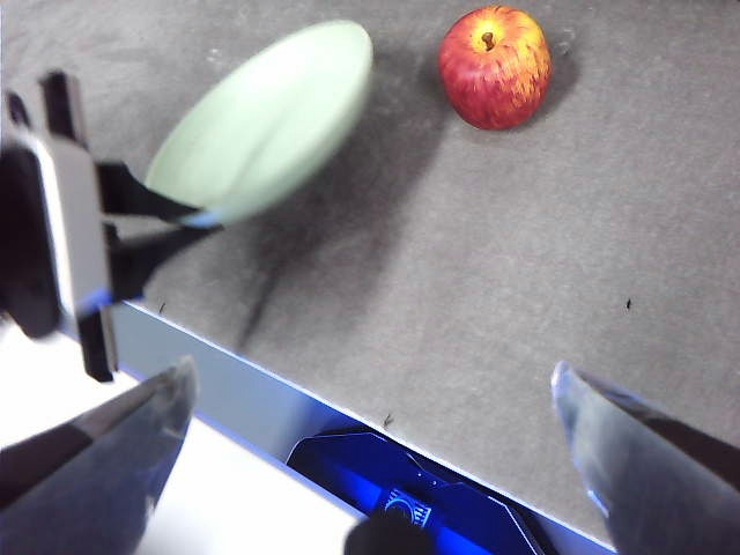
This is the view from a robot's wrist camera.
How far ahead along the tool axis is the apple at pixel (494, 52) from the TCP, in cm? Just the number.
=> 23.7
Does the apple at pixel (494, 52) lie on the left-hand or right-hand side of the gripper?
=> right
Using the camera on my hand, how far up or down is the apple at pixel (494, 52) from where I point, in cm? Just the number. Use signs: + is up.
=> +8.4
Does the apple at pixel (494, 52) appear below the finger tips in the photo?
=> no
